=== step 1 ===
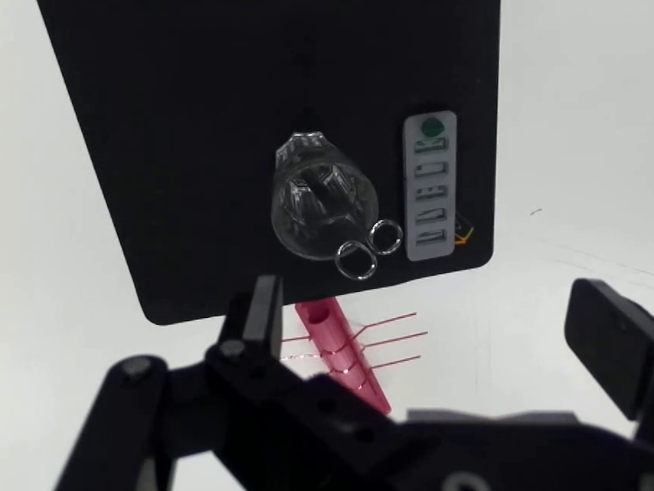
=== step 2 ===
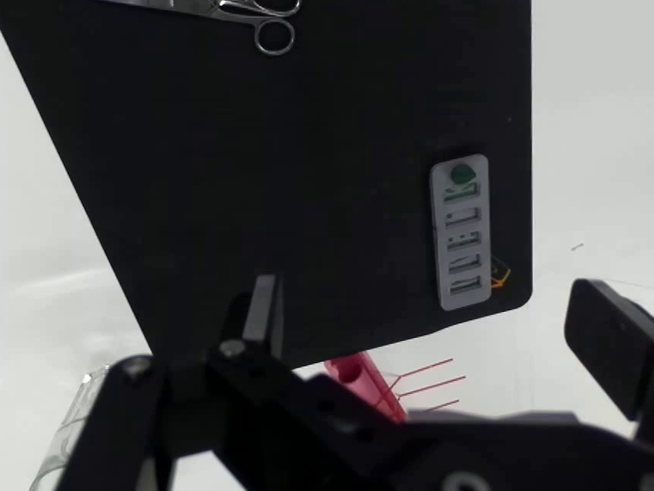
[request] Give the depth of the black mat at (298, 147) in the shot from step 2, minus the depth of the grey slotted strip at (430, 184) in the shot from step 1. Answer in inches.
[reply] -3.4 inches.
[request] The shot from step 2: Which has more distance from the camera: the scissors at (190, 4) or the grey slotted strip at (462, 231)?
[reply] The grey slotted strip.
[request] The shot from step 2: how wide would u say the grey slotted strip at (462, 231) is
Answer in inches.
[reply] 2.1 inches.
